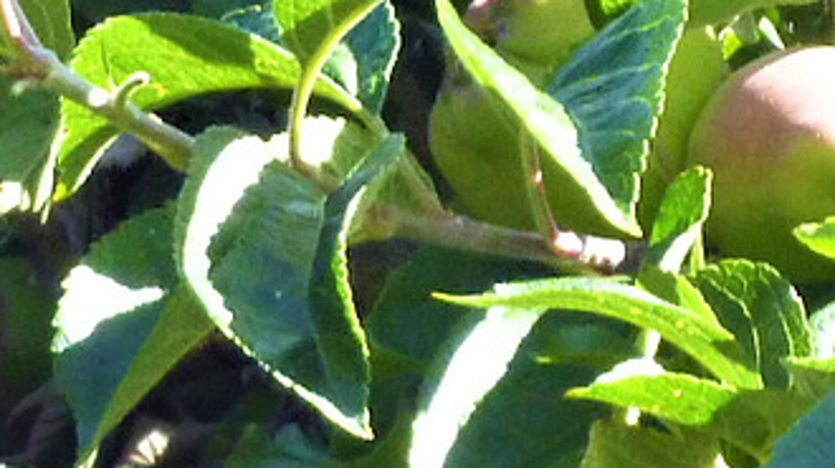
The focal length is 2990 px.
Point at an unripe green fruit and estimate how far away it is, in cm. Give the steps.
Location: (499, 153)
Edges: (444, 175), (722, 79)
Apparent size = √((722 − 444)² + (175 − 79)²) = 294 px
Physical size ≈ 6.7 cm
Distance from the camera = focal length × physical size ÷ apparent size = 2990 × 6.7 ÷ 294 = 68.1 cm
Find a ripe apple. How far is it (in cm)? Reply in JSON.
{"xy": [805, 153], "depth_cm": 65.7}
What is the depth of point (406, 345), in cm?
71.0
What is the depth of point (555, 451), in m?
0.656
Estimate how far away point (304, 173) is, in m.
0.643
